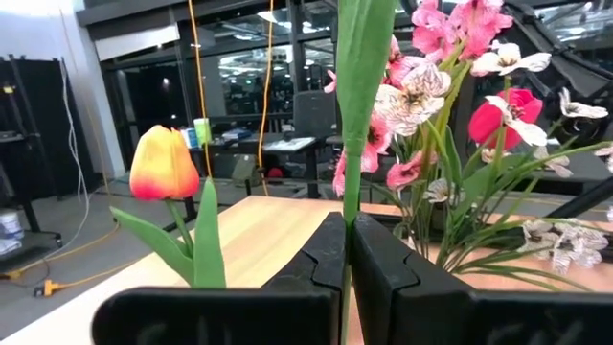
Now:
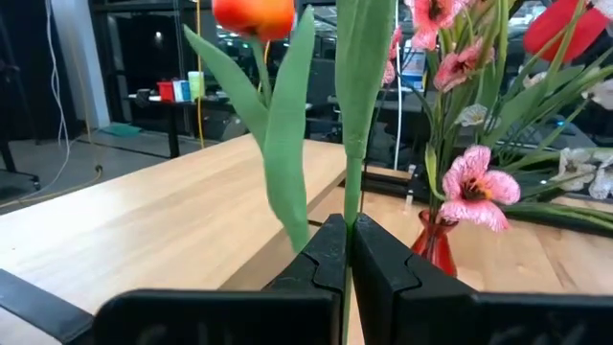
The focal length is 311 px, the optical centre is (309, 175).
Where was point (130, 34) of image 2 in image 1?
[139, 86]
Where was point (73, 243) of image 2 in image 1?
out of view
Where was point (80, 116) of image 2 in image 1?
[97, 169]
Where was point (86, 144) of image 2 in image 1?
[104, 195]
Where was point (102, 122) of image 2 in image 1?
[117, 172]
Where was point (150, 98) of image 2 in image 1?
hidden
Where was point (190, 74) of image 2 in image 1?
[195, 121]
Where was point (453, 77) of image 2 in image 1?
[403, 179]
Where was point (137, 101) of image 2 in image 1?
hidden
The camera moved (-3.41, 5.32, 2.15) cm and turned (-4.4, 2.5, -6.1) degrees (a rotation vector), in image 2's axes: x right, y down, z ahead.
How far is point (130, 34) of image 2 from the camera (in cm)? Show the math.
Match in image 1: (139, 86)
Lens distortion: small
With the camera's turn undone = (139, 86) rotated by (4.4, -2.5, 6.1) degrees = (128, 37)
Shift in y = 37 - 34 = 3 px, too small to triangulate
Depth: about 365.5 cm
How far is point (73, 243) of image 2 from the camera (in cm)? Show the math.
Match in image 1: out of view, so can't triangulate
Depth: about 20.3 cm
